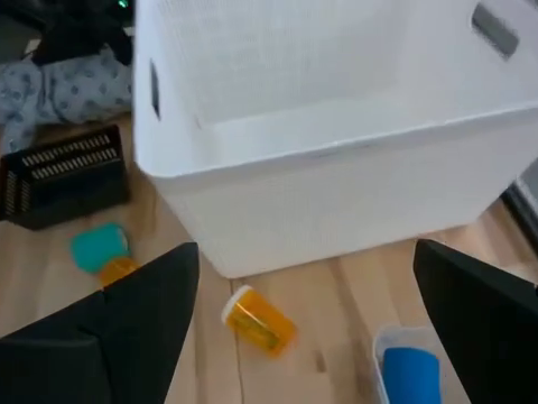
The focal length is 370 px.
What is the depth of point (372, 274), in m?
0.423
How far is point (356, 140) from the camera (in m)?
0.250
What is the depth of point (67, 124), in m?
0.563
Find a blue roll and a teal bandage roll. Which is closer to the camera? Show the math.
Blue roll: at (411, 366), depth ≈ 33.3 cm
Teal bandage roll: at (100, 245), depth ≈ 41.8 cm
Compare the depths: 33.3 < 41.8
Closer: blue roll
